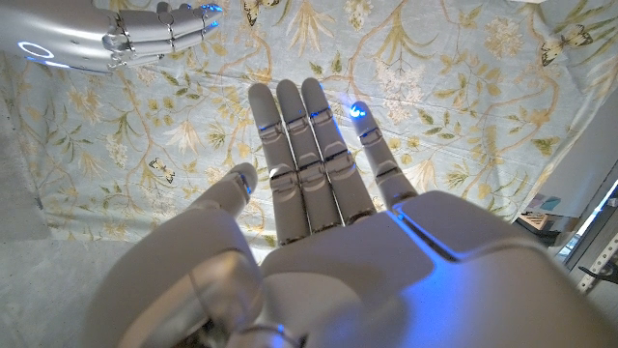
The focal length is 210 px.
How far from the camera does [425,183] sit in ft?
1.973

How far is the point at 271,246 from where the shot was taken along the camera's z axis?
0.737 metres

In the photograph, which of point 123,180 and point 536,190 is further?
point 123,180

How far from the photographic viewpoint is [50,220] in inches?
32.03

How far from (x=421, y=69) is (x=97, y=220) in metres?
1.139

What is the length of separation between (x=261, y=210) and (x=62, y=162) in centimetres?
68.7

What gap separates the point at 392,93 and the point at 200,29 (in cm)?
43.9

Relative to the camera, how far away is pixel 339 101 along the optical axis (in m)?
0.552

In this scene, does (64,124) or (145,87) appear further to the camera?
(64,124)

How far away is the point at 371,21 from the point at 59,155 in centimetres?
102.0

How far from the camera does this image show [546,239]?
1.355 m

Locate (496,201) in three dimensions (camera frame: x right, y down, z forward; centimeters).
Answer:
(53.6, 5.7, 59.9)

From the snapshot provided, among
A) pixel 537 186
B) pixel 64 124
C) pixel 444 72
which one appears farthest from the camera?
pixel 64 124

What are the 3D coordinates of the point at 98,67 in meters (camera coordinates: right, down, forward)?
(-0.212, -0.106, 0.221)

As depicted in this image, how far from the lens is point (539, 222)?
132.7 centimetres

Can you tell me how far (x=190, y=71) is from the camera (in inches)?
22.40

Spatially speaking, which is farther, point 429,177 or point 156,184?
point 156,184

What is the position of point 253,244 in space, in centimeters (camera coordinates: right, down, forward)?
(-17.5, 20.6, 74.2)

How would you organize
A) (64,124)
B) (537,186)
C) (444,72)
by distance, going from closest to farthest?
(444,72), (537,186), (64,124)

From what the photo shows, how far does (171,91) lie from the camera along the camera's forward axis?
1.947 feet

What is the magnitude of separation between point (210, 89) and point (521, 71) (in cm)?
75.8

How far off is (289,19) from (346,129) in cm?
27.4

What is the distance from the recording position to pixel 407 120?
55.1 centimetres
